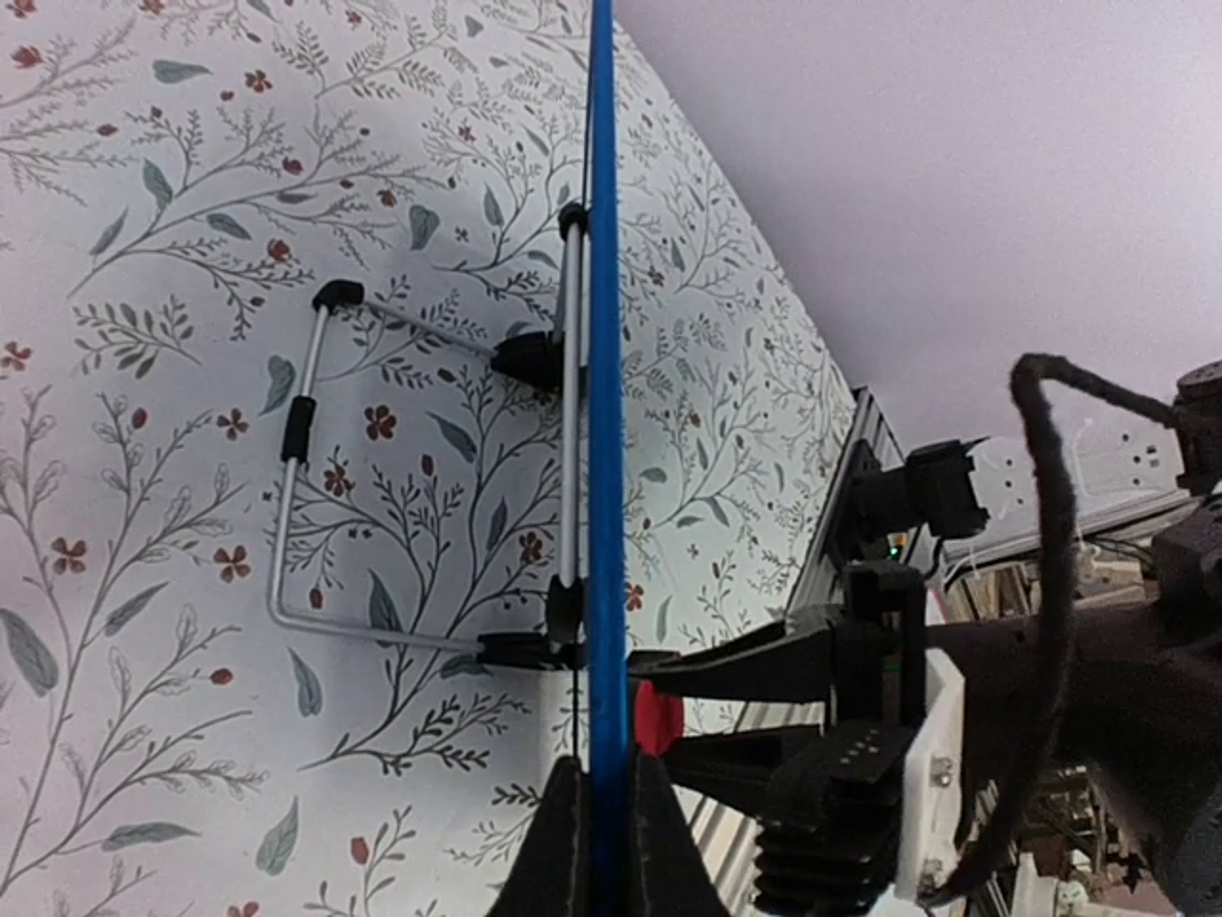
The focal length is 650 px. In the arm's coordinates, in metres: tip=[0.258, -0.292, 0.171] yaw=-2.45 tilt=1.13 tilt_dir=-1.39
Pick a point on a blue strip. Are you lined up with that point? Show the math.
Blue strip: pixel (604, 621)
Going straight down, the gripper lands at: (275, 739)
Gap right in the image ≈ -0.007 m (as if seen from straight overhead; perspective puts the point's pixel right of the landing spot)
Gap up in the image ≈ 0.024 m
Image right, in the arm's axes = (cos(yaw), sin(yaw)) = (cos(-2.45), sin(-2.45)) = (-0.770, -0.638)
Image up, in the arm's axes = (-sin(yaw), cos(yaw)) = (0.638, -0.770)
Move = gap right × image right + gap up × image up = -0.007 × (-0.770, -0.638) + 0.024 × (0.638, -0.770) = (0.021, -0.014) m
Goal = tip + move = (0.258, -0.292) + (0.021, -0.014) = (0.279, -0.306) m
Length of the move = √(0.021² + (-0.014)²) = 0.025 m
Lined up (within 0.02 m)? 0.025 ≥ 0.02, so no
